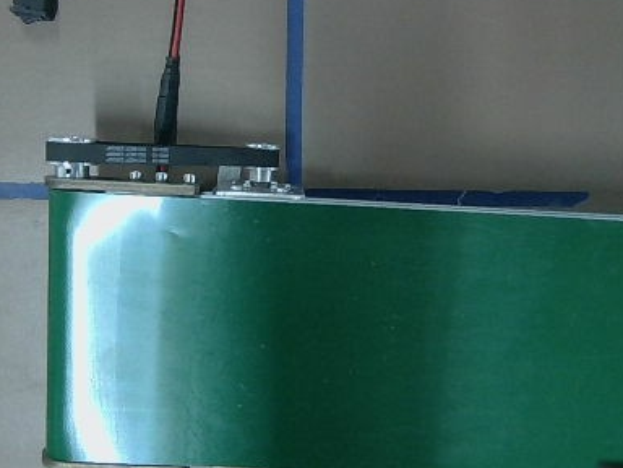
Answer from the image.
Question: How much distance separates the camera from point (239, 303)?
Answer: Approximately 406 millimeters.

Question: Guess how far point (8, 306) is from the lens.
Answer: Approximately 472 millimeters.

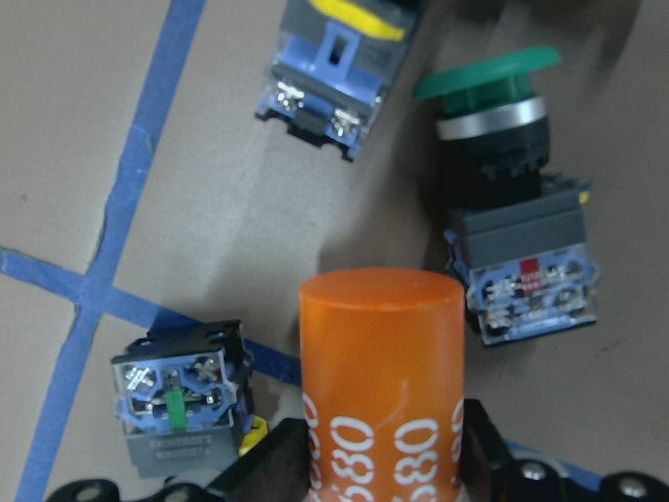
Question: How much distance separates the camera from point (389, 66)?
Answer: Approximately 110 millimeters.

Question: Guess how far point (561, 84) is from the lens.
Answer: Approximately 151 millimeters.

